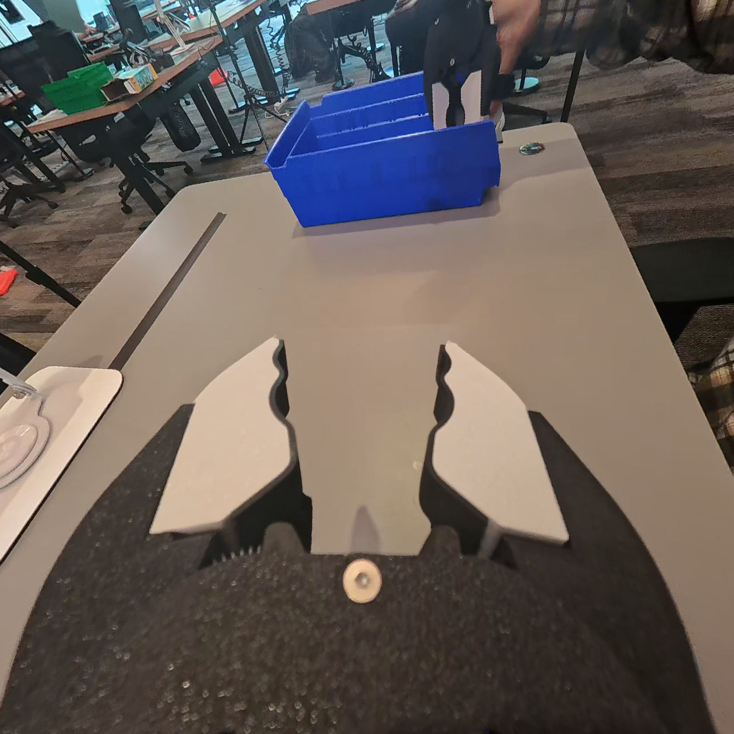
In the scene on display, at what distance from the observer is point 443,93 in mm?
376

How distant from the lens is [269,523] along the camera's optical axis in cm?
6.9

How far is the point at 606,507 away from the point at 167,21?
3339 mm

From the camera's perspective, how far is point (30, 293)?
86.48 inches

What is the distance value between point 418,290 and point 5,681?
46.9 cm

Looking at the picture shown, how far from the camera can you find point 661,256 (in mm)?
367

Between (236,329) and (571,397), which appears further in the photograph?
(236,329)

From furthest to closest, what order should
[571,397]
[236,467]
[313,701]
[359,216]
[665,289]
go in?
[359,216] > [665,289] > [571,397] > [236,467] > [313,701]

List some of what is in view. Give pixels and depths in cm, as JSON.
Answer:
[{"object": "plaid sleeve", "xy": [638, 25], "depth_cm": 32.5}, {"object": "blue box", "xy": [388, 182], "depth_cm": 40.5}, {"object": "bare grey counter", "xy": [396, 283], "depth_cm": 37.3}]

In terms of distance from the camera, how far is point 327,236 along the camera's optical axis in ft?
1.51

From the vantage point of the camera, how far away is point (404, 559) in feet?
0.17

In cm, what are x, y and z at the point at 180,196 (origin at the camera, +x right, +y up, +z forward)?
(-39.9, 36.5, 66.3)

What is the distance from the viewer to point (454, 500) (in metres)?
0.07

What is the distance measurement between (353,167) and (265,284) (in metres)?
0.19

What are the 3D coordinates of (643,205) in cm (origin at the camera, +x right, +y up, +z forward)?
(122.5, 72.0, 139.7)

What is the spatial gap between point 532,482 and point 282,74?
4904 millimetres

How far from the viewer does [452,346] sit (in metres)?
0.12

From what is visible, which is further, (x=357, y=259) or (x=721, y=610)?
(x=357, y=259)
